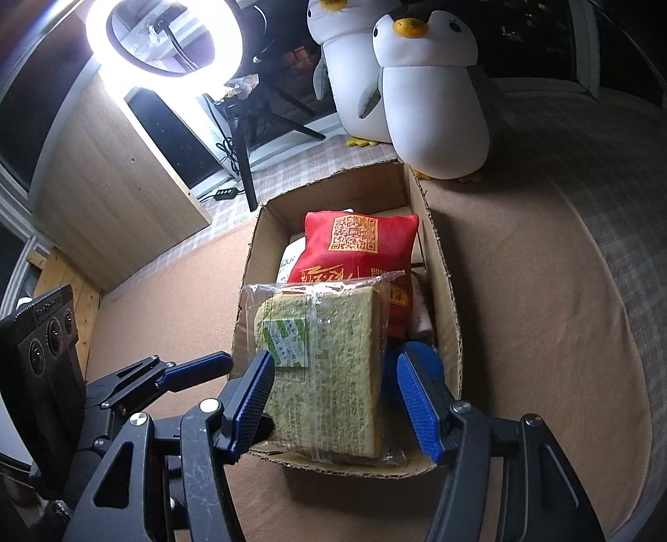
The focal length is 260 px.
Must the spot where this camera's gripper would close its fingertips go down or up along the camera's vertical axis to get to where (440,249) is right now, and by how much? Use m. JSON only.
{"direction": "up", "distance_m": 0.062}

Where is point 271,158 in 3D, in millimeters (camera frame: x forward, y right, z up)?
(471, -132, 265)

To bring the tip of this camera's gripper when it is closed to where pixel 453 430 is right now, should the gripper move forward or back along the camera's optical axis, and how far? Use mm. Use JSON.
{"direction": "back", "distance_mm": 62}

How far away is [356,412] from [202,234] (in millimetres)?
448

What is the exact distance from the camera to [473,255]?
22.1 centimetres

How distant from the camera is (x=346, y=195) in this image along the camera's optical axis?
0.271 metres

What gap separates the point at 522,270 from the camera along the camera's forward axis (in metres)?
0.194

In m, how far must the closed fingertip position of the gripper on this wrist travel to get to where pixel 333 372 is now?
0.021

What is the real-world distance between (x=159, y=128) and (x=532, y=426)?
0.656 meters

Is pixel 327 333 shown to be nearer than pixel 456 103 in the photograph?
Yes

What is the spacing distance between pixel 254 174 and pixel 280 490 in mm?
520

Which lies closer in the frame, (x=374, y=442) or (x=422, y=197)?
(x=374, y=442)

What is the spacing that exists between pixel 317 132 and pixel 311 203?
0.235 metres

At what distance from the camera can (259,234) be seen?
26.3 centimetres

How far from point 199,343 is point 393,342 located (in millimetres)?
271

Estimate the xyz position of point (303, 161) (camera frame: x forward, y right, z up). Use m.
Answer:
(0.419, -0.056, 0.226)

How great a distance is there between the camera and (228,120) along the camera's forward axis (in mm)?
317

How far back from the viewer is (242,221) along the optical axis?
0.402 metres

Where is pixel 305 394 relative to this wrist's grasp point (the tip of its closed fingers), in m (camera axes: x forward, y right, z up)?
(0.019, -0.019, -0.030)

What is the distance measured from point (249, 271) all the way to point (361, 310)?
140 mm

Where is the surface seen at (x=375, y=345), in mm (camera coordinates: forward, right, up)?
(145, 24, -34)

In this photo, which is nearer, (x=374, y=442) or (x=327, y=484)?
(x=374, y=442)

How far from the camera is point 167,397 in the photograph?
11.61 inches

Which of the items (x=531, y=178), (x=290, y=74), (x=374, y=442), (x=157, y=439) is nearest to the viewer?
(x=157, y=439)

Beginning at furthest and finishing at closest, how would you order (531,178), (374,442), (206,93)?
(206,93), (531,178), (374,442)

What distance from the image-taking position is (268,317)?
0.161 meters

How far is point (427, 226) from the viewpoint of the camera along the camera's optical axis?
0.642 feet
